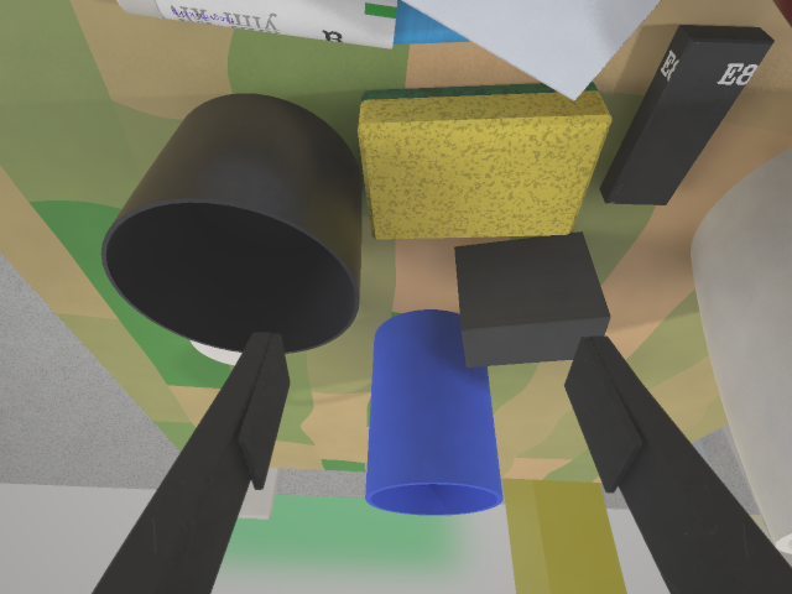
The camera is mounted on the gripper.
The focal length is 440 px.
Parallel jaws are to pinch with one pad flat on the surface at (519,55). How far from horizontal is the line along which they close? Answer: approximately 90 deg
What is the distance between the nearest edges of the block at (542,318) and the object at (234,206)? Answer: approximately 5.3 cm
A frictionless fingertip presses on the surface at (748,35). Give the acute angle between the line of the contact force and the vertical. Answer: approximately 88 deg
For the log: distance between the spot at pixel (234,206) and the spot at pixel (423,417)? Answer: approximately 15.7 cm
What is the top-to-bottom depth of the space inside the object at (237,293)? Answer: approximately 6.3 cm
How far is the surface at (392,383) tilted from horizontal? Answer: approximately 90 deg
